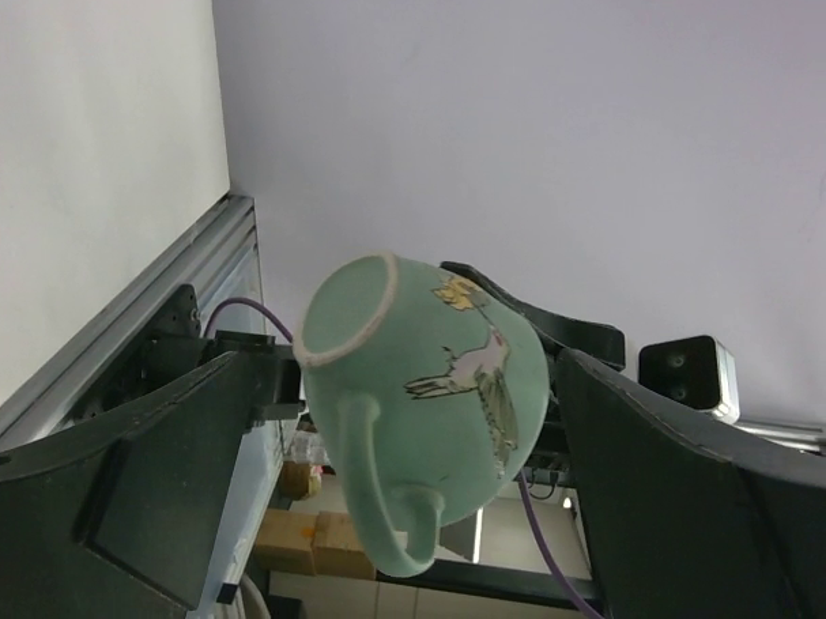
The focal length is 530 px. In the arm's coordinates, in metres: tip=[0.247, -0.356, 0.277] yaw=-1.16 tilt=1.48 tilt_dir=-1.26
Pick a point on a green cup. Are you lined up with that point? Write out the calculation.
Green cup: at (425, 373)
Spot straight below the gripper: (400, 361)
Offset right in the picture ~ 0.000 m
Offset up in the picture ~ -0.008 m
Picture right, in the arm's axes = (cos(yaw), sin(yaw)) = (cos(-1.16), sin(-1.16)) = (0.399, -0.917)
Picture up, in the arm's axes = (-sin(yaw), cos(yaw)) = (0.917, 0.399)
Move = offset right * picture right + offset up * picture up = 0.000 * (0.399, -0.917) + (-0.008) * (0.917, 0.399) = (-0.007, -0.003) m
Target = tip + move = (0.247, -0.356) + (-0.007, -0.003) = (0.240, -0.359) m
Length of the move = sqrt((-0.007)**2 + (-0.003)**2) = 0.008 m
Lined up (within 0.02 m)? 0.008 < 0.02, so yes
